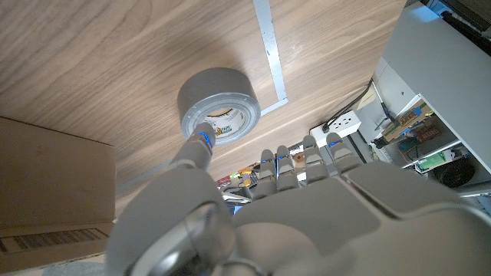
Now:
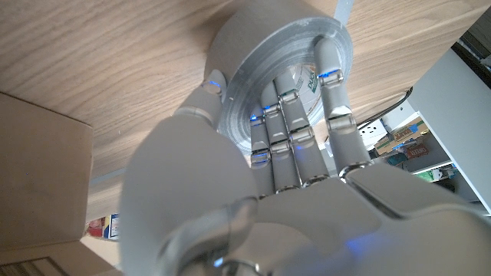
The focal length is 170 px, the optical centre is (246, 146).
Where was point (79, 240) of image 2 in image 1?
[112, 221]
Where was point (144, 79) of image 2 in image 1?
[144, 111]
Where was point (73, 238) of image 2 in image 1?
[108, 220]
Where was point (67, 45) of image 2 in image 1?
[95, 100]
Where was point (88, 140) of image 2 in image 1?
[112, 156]
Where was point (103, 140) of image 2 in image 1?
[122, 155]
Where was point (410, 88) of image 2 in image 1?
[370, 81]
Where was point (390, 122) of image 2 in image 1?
[394, 107]
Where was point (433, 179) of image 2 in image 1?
[445, 160]
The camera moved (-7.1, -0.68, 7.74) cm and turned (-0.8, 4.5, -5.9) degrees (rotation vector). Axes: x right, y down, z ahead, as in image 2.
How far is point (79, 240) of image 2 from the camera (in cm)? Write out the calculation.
In image 1: (112, 221)
Lens distortion: small, but non-square pixels can throw off triangulation
Estimated depth ~ 18.2 cm
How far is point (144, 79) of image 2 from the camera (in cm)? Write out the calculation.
In image 1: (144, 111)
Lens distortion: small, but non-square pixels can throw off triangulation
Estimated depth ~ 19.1 cm
